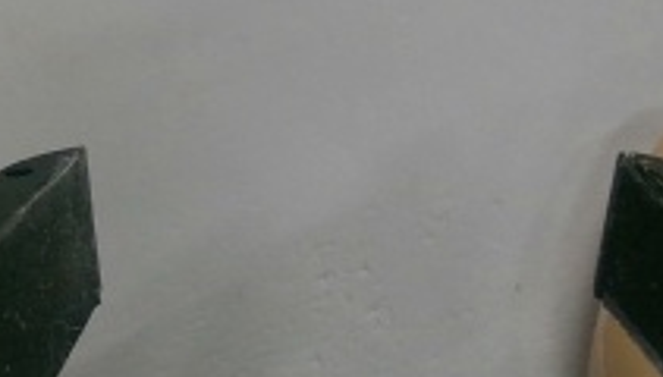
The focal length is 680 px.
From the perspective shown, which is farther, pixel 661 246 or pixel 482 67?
pixel 482 67

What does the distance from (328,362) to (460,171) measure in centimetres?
5.8

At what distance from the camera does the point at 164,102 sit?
16.0cm

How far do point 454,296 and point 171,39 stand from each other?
92 mm

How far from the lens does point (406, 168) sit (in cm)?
16.4

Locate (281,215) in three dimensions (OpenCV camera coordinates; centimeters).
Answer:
(-1.1, 0.6, 15.2)

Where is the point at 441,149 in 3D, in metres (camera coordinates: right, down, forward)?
(0.027, -0.009, 0.168)

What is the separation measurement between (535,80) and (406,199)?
0.175 feet

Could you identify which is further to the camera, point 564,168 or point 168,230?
point 564,168

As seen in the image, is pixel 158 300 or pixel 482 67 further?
pixel 482 67

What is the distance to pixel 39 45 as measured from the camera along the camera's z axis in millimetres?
161

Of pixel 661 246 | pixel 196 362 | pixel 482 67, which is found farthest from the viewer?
pixel 482 67

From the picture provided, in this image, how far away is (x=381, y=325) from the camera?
14.5cm

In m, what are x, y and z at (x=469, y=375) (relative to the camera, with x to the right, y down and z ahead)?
(0.029, 0.039, 0.144)

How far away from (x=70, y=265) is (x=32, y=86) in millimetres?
78

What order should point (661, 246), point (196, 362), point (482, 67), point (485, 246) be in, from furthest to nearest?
point (482, 67)
point (485, 246)
point (196, 362)
point (661, 246)

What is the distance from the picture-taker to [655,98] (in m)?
0.19

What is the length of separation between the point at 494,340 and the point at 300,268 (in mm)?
45

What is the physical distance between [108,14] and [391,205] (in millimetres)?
84

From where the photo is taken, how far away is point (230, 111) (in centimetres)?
16.2

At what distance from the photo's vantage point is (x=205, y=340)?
0.448 feet

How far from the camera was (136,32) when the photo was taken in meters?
0.17

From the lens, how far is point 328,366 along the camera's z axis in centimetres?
13.9
